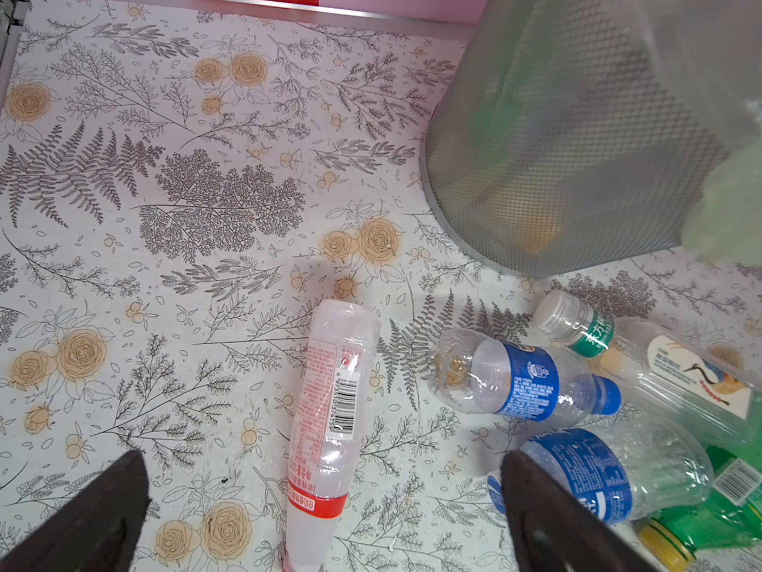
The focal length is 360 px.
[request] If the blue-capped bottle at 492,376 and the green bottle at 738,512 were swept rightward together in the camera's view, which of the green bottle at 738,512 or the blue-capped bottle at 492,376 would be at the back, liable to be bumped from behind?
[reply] the blue-capped bottle
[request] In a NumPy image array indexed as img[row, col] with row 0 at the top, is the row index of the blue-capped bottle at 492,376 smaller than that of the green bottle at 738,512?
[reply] yes
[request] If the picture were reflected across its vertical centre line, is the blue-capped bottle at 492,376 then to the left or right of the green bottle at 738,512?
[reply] right
